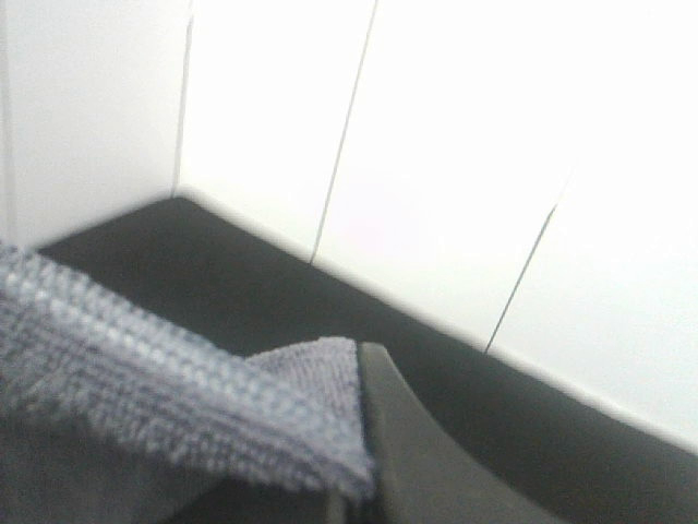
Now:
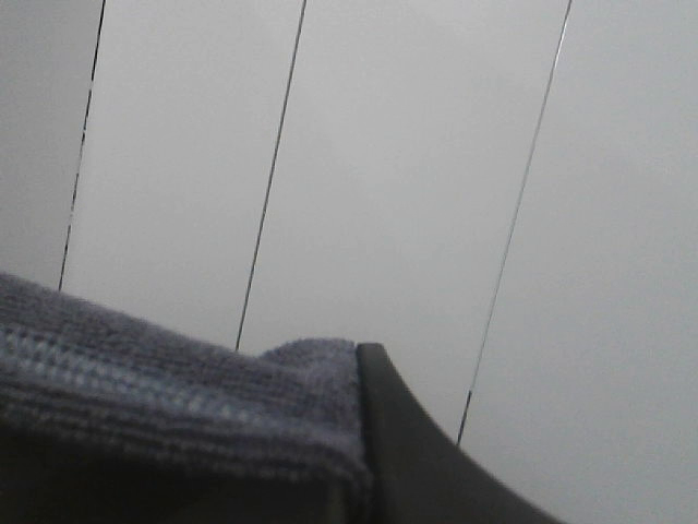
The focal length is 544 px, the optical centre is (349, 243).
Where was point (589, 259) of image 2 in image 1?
out of view
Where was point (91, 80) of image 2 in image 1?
out of view
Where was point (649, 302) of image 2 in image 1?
out of view
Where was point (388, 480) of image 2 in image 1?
on the gripper
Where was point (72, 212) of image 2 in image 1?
out of view
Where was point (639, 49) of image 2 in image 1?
out of view
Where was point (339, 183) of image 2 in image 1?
out of view
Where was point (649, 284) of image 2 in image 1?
out of view
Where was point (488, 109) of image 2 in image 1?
out of view
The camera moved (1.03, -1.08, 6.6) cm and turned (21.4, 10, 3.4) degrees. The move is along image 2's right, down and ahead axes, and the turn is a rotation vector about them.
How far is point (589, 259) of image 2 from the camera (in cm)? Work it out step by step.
Same point in image 1: out of view, so can't triangulate
Depth by eye ≈ 78.0 cm
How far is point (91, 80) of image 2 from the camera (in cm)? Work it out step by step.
Same point in image 1: out of view, so can't triangulate
Depth by eye ≈ 86.9 cm
